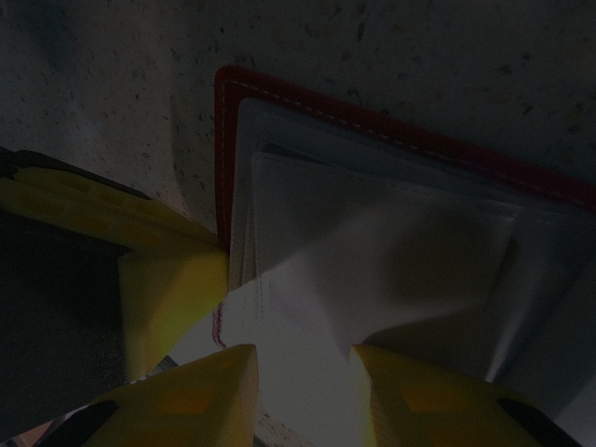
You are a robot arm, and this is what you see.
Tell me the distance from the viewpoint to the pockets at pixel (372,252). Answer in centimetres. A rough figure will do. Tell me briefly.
Roughly 8 centimeters from the viewpoint.
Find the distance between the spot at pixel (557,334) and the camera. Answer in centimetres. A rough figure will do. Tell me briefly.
About 6 centimeters from the camera.
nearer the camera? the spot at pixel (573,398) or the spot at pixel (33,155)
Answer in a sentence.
The spot at pixel (573,398) is closer to the camera.
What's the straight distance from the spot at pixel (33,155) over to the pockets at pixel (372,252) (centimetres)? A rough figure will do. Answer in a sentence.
I'd say 10 centimeters.
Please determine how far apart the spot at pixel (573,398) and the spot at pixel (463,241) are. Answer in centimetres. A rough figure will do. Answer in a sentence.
It's about 3 centimeters.
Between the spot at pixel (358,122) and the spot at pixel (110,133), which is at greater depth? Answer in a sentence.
The spot at pixel (110,133) is farther.
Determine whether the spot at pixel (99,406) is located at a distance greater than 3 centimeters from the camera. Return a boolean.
true
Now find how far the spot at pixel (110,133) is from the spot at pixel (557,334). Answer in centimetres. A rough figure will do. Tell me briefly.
Approximately 15 centimeters.
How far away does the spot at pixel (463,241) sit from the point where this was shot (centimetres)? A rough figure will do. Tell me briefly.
Looks like 7 centimeters.
